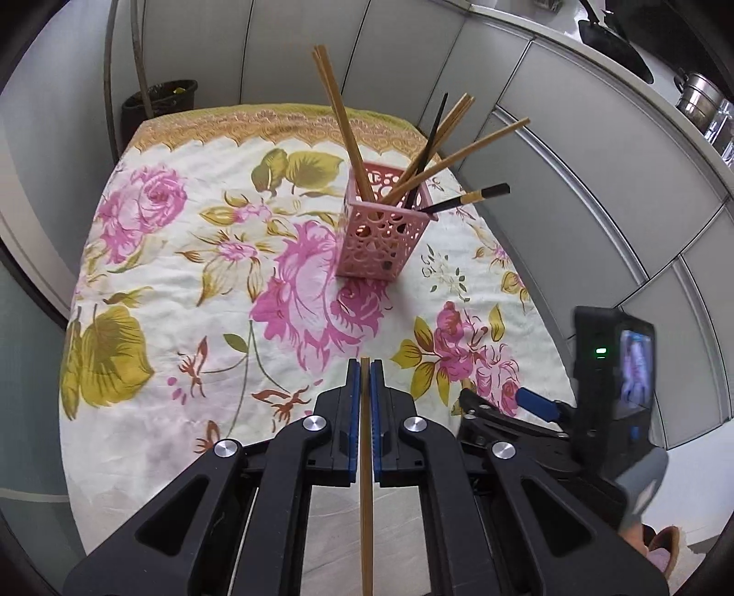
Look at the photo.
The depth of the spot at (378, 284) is 304 millimetres.
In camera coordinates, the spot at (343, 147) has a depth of 435 millimetres.
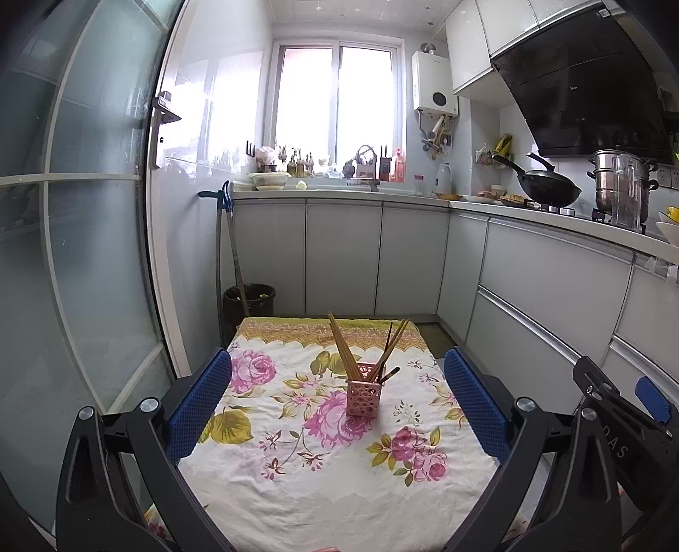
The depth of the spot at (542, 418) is 54 millimetres.
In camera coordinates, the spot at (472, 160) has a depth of 1502 millimetres.
